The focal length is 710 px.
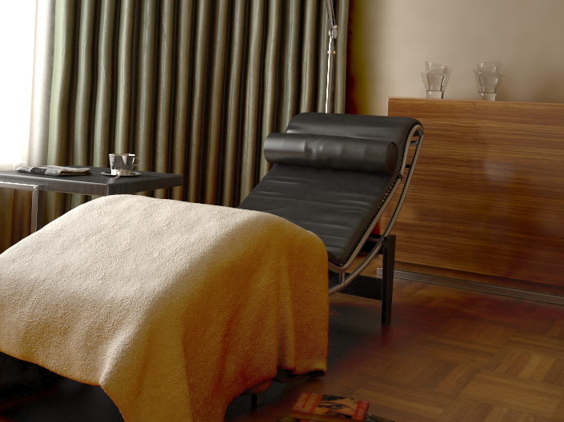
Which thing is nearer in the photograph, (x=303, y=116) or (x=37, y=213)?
(x=37, y=213)

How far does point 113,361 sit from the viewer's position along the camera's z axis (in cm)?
156

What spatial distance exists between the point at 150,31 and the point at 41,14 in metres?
0.52

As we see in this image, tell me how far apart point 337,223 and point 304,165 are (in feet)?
1.32

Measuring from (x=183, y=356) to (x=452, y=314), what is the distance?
62.7 inches

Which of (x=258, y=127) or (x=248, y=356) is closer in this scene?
(x=248, y=356)

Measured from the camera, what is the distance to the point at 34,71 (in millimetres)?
3434

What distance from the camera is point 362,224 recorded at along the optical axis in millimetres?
2565

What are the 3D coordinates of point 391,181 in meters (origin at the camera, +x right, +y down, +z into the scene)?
(0.43, -0.12, 2.76)

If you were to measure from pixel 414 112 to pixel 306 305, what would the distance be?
1.57 meters

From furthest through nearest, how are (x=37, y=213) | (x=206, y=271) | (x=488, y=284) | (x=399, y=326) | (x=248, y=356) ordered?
(x=488, y=284)
(x=399, y=326)
(x=37, y=213)
(x=248, y=356)
(x=206, y=271)

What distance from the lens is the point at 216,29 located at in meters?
3.67

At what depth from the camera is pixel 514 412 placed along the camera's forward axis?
200 cm

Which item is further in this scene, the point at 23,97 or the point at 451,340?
the point at 23,97

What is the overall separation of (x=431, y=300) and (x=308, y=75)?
1377mm

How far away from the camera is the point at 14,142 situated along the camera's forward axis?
11.1ft

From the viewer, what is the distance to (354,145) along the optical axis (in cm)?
276

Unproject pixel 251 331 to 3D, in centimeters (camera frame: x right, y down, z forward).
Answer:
(-8, 31, 190)

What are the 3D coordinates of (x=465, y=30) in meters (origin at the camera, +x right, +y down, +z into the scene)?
(0.98, -0.96, 3.66)

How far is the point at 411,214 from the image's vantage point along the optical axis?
11.4ft

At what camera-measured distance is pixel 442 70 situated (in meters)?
3.41

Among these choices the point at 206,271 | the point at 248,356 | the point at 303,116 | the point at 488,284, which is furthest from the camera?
the point at 488,284

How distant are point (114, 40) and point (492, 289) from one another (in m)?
2.22
